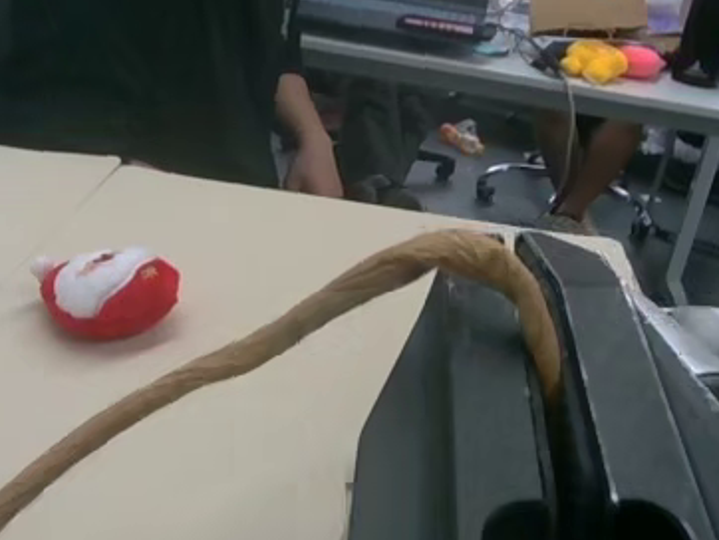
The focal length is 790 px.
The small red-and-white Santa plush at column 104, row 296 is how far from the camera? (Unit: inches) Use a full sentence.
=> In camera coordinates, the small red-and-white Santa plush at column 104, row 296 has a depth of 18.6 in.
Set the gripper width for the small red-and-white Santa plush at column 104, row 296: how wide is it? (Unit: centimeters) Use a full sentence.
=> Side to side, the width of the small red-and-white Santa plush at column 104, row 296 is about 5.3 cm.
